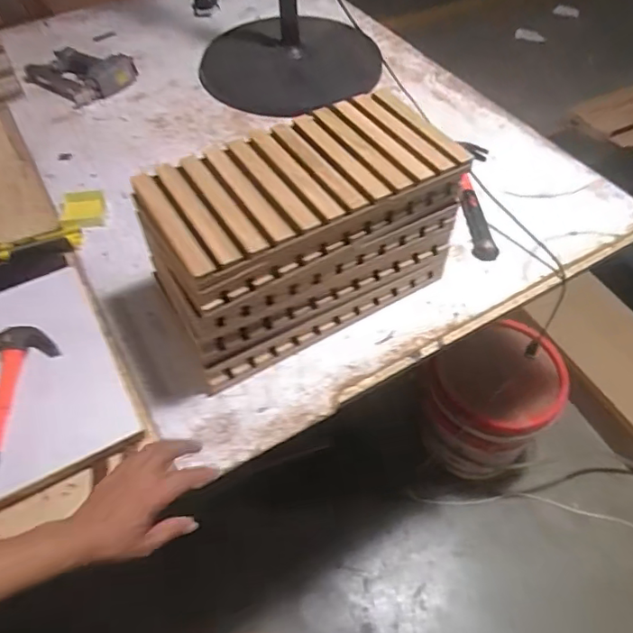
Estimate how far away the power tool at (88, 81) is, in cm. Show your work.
Edge pixels: (24, 67), (135, 81)
Actual size across the view ≈ 21.4 cm
Size in the image = √((135 - 24)² + (81 - 67)²) = 112 px
Focal length ≈ 550 px
Distance from the camera = focal length · actual size / size in the image = 550 · 21.4 / 112 = 105.1 cm
